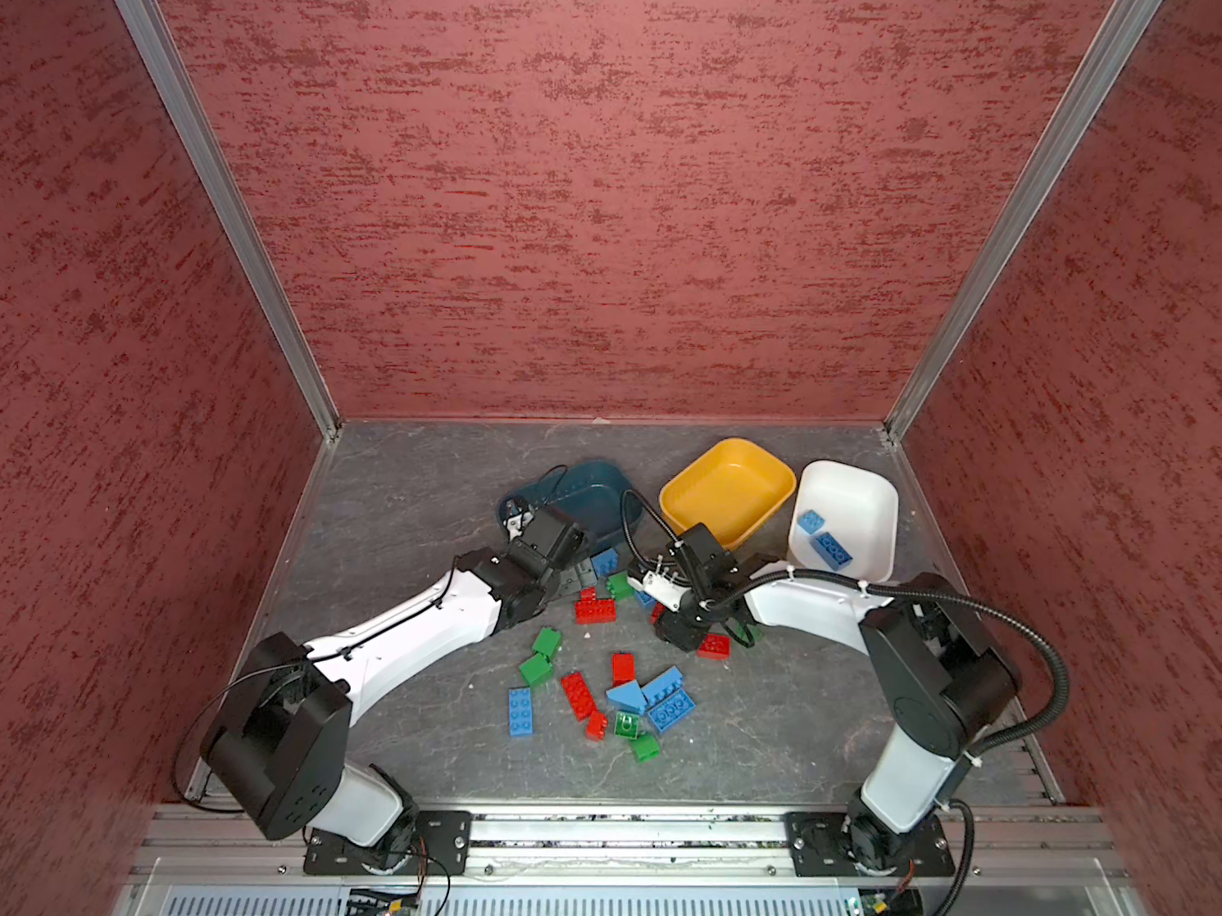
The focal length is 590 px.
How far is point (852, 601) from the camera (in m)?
0.549
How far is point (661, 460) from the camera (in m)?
1.183
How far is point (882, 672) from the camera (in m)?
0.514
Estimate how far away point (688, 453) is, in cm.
120.4
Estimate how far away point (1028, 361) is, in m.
0.910
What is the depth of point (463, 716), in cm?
86.9
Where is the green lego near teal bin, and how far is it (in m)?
(617, 587), 0.974 m
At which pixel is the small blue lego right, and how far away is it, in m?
(810, 520), 1.062 m
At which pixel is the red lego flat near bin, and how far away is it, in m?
(591, 609), 0.955 m
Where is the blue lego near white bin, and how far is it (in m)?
(824, 544), 1.029 m
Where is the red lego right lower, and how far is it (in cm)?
(717, 647), 91.7 cm
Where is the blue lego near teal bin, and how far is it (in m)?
(606, 563), 1.003 m
